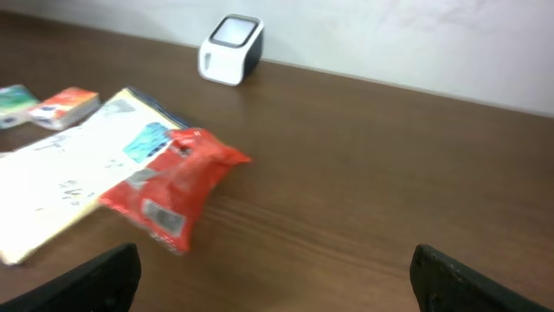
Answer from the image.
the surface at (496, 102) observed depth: 534 mm
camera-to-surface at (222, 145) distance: 309 mm
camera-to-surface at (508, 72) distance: 497 mm
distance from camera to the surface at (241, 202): 321 mm
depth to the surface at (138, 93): 388 mm
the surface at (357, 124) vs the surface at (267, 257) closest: the surface at (267, 257)
